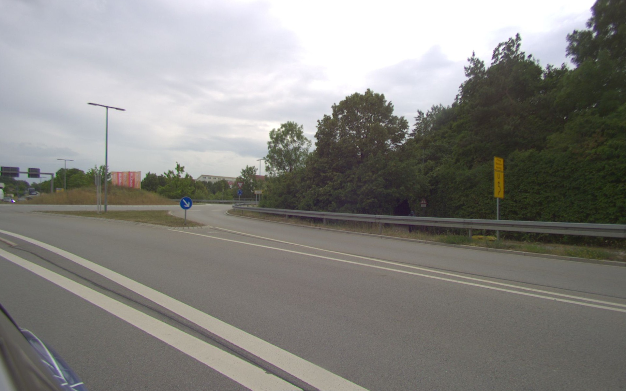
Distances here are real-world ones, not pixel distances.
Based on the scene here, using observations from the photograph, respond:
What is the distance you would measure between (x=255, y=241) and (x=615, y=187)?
12451mm

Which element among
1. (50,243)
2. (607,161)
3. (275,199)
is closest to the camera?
(50,243)

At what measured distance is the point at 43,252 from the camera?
8.63 meters

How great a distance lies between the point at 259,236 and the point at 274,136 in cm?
2163

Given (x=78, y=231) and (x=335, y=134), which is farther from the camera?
(x=335, y=134)

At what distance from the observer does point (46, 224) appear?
16.5 meters

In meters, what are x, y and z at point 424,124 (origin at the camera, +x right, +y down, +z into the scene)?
(17.99, -10.41, 50.17)

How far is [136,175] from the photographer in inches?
3084

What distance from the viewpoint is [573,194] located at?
12.5 metres

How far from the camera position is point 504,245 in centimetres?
953

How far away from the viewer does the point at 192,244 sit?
9899 mm

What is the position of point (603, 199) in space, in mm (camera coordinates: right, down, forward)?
(10468, 169, 11504)

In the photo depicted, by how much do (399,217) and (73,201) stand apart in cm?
3743

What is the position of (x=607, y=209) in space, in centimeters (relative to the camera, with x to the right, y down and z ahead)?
(1054, 51, 1145)

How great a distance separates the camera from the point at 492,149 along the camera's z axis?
21.9 m

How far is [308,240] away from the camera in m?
11.1

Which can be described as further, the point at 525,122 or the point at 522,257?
the point at 525,122

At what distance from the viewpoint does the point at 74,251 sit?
347 inches

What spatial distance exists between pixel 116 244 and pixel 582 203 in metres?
16.3

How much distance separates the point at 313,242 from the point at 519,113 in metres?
14.7

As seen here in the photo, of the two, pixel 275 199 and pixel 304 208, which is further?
pixel 275 199

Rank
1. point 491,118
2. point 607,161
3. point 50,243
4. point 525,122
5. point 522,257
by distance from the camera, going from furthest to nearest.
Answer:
point 491,118 > point 525,122 > point 607,161 > point 50,243 > point 522,257

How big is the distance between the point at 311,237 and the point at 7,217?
21.7 m
